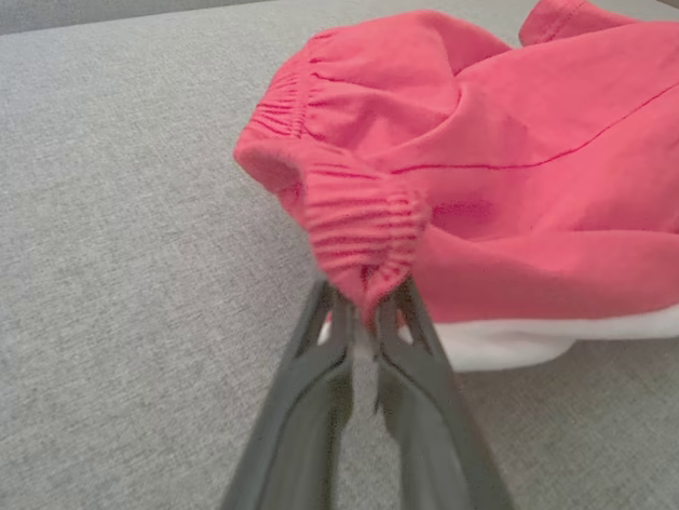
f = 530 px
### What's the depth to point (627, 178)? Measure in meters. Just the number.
0.175

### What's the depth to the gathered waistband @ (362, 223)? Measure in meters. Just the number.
0.100

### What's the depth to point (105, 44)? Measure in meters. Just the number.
0.296

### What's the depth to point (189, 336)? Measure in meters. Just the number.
0.163

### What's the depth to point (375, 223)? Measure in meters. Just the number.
0.100

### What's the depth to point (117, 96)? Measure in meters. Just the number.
0.252

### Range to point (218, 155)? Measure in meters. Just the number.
0.224

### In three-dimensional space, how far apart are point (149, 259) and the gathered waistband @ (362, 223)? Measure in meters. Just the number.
0.105

